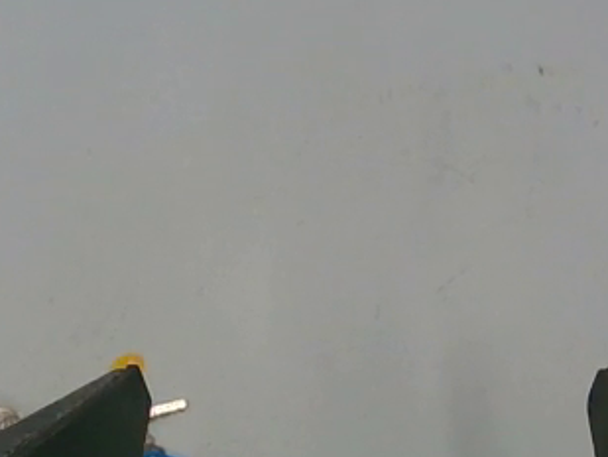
nearer the camera, the point at (x=166, y=326) or the point at (x=97, y=156): point at (x=166, y=326)
camera range gap the point at (x=79, y=28) over the point at (x=203, y=268) (cm): 18.0
depth reading for the point at (x=605, y=95) (cm): 49.3
depth of the point at (x=46, y=316) (cm): 52.1
the point at (x=14, y=363) depth value (cm): 50.6
